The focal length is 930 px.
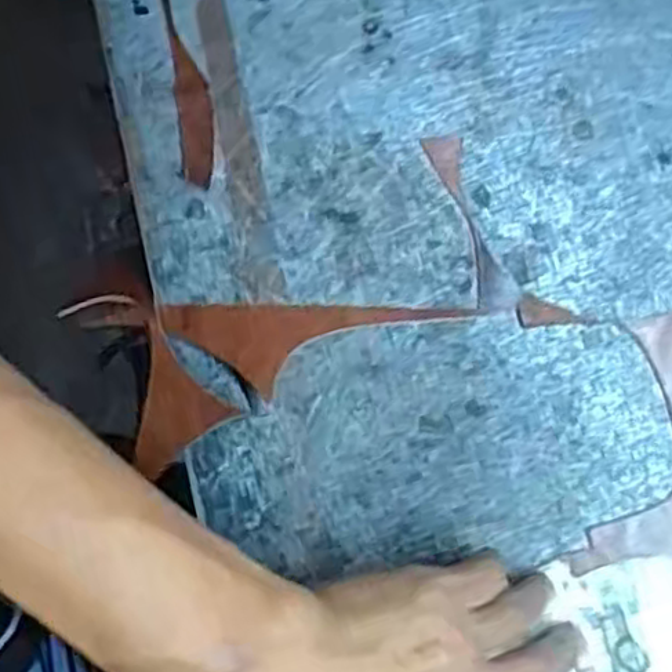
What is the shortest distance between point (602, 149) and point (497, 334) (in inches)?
3.99

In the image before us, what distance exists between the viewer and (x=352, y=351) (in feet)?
1.418

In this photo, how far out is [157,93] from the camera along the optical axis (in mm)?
438

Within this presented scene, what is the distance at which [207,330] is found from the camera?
0.432 meters

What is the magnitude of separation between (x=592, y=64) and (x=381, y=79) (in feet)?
0.330

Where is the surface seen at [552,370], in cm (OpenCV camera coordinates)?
(10.0, 1.6, 43.1)

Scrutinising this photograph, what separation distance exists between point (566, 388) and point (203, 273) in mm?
177

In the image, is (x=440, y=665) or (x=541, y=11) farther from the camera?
(x=541, y=11)

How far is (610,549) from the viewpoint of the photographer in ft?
1.393

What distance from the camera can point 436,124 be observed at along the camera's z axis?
0.440 metres

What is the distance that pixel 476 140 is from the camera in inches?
17.30

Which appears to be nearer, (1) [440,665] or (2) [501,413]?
(1) [440,665]

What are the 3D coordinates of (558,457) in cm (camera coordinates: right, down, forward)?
(10.2, 5.6, 42.8)

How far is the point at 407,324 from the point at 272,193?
0.089 meters

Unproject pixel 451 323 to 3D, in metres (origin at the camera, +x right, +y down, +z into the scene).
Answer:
(0.054, -0.006, 0.433)

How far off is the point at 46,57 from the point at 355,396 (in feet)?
4.310

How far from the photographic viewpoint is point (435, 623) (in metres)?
0.339

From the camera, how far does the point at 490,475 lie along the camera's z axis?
0.428 meters

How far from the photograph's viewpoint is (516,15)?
0.443 m

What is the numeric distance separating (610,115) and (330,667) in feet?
0.931
